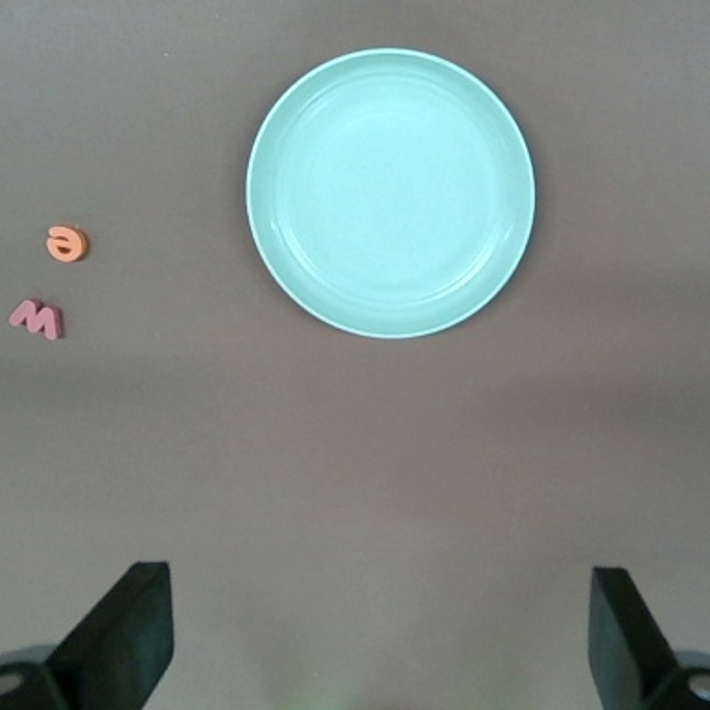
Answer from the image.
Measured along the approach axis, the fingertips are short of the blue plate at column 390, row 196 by 14.3 inches.
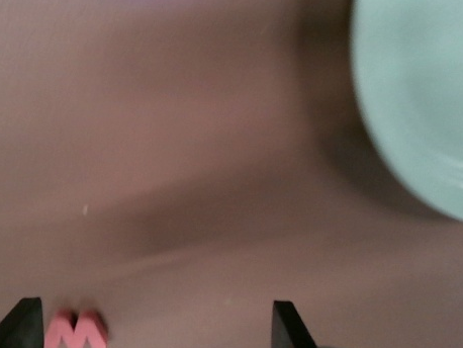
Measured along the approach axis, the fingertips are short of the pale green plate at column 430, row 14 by 0.5 inches.
